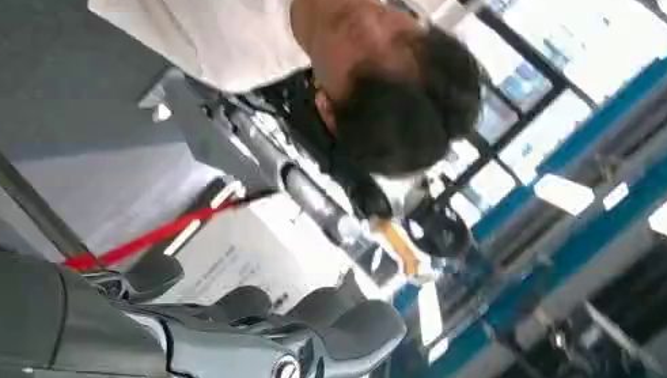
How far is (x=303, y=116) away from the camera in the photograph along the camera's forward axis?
2035mm

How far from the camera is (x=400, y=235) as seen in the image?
2041 mm

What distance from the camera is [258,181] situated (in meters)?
3.522

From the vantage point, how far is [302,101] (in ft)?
6.672

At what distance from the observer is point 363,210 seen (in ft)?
6.611
